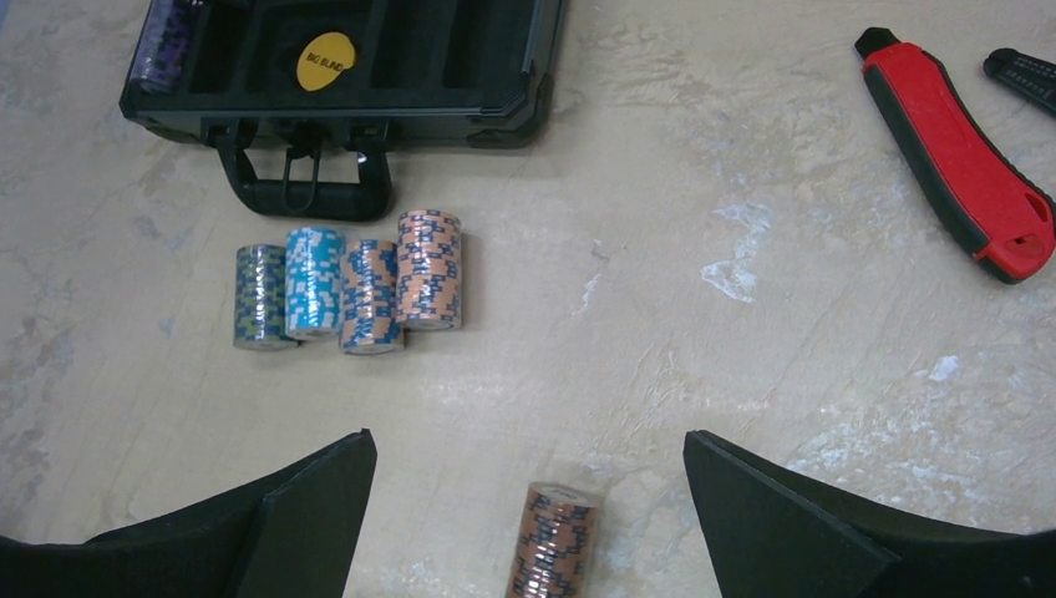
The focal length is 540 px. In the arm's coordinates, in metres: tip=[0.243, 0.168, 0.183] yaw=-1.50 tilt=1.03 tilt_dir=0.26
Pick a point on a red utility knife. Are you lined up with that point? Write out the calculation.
Red utility knife: at (995, 211)
Spot straight below the gripper: (624, 444)
Error right in the image: about 0.189 m
Error up in the image: about 0.106 m
Image right, in the arm's axes = (cos(yaw), sin(yaw)) = (cos(-1.50), sin(-1.50)) = (0.071, -0.997)
Image up, in the arm's axes = (-sin(yaw), cos(yaw)) = (0.997, 0.071)
Move = error right * image right + error up * image up = 0.189 * (0.071, -0.997) + 0.106 * (0.997, 0.071) = (0.119, -0.181) m
New position = tip + move = (0.243, 0.168) + (0.119, -0.181) = (0.362, -0.013) m
Length of the move = sqrt(0.119^2 + (-0.181)^2) = 0.217 m
Lined up (within 0.02 m)? 0.217 >= 0.02, so no
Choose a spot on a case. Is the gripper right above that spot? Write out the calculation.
Case: at (445, 80)
Spot straight below the gripper: (624, 444)
Error right in the image: about -0.090 m
Error up in the image: about 0.217 m
Image right, in the arm's axes = (cos(yaw), sin(yaw)) = (cos(-1.50), sin(-1.50)) = (0.071, -0.997)
Image up, in the arm's axes = (-sin(yaw), cos(yaw)) = (0.997, 0.071)
Move = error right * image right + error up * image up = -0.090 * (0.071, -0.997) + 0.217 * (0.997, 0.071) = (0.210, 0.105) m
New position = tip + move = (0.243, 0.168) + (0.210, 0.105) = (0.453, 0.273) m
Length of the move = sqrt(0.210^2 + 0.105^2) = 0.235 m
Lined up (within 0.02 m)? 0.235 >= 0.02, so no
